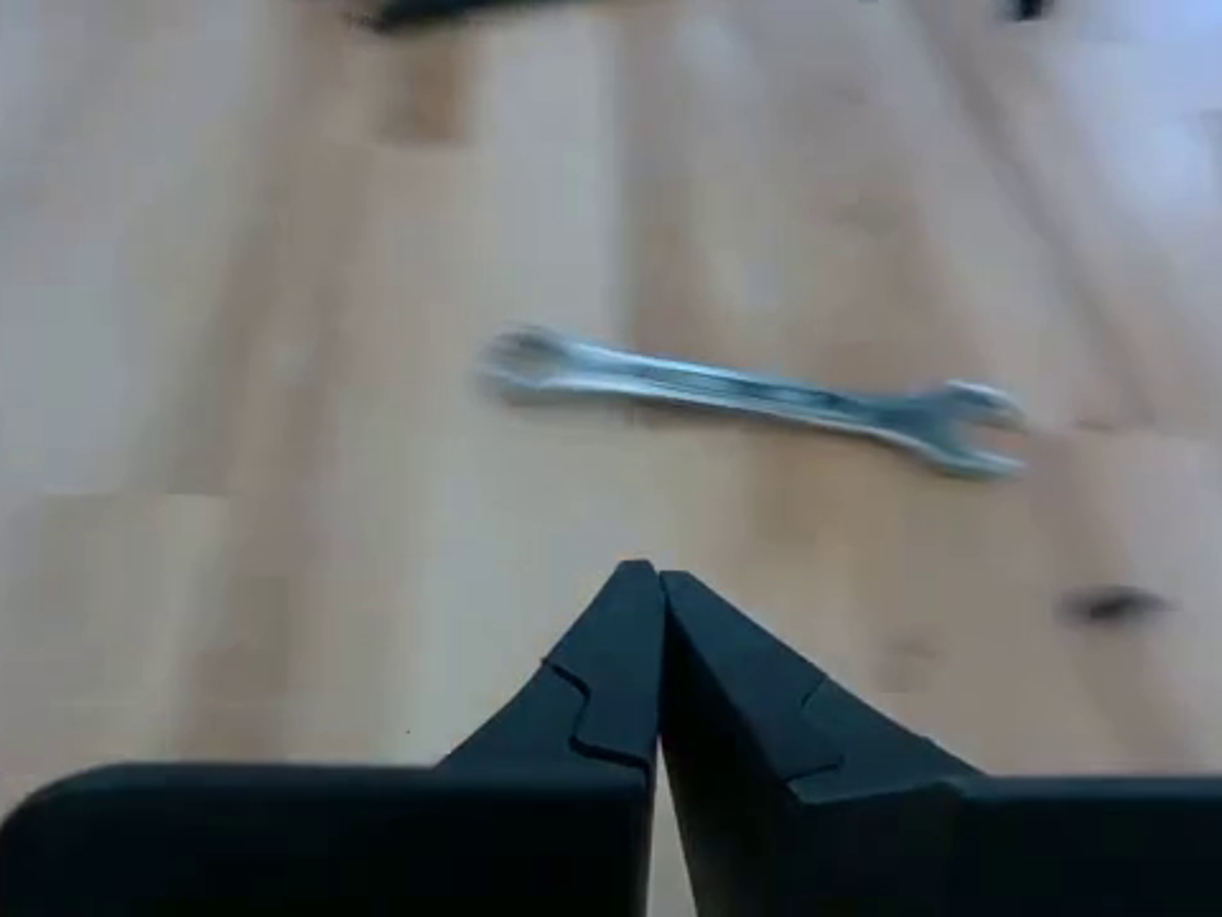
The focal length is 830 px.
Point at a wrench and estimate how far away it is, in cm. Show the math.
Location: (752, 396)
Edge pixels: (495, 344), (968, 429)
Apparent size = sqrt((968 - 495)**2 + (429 - 344)**2) = 481 px
Actual size ~ 11.5 cm
Distance from the camera = focal length * actual size / apparent size = 830 * 11.5 / 481 = 19.8 cm
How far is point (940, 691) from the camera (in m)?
0.157
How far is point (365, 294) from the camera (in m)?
0.220
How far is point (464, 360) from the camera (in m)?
0.206
